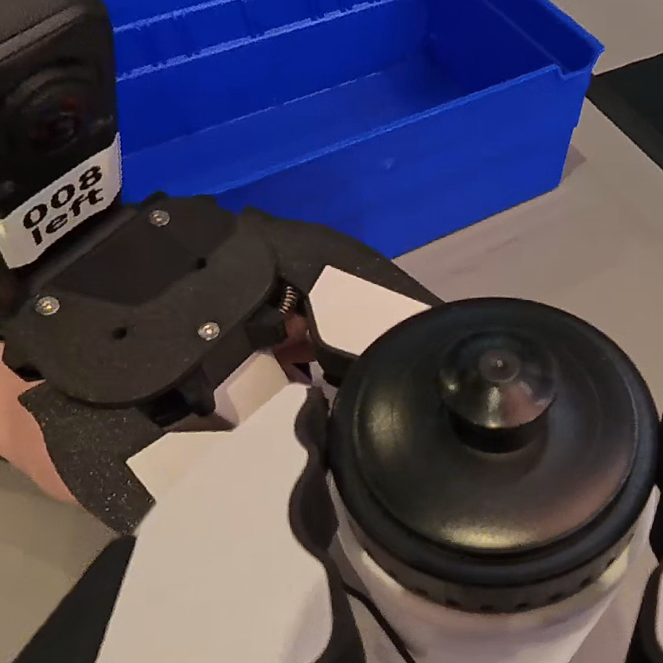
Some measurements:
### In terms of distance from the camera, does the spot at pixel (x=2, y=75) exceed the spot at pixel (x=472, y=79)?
No.

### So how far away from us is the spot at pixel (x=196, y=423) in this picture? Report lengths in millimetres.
206 millimetres.

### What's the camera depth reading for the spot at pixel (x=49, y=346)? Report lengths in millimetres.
199 millimetres.

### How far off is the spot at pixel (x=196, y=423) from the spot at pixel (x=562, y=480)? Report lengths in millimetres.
127 millimetres.

